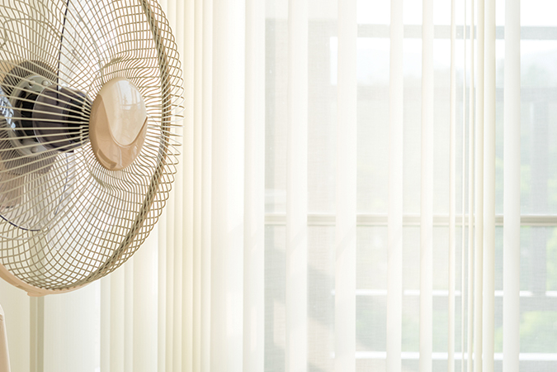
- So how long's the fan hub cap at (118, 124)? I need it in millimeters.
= 123
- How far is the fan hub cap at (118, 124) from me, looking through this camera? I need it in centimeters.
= 67.1
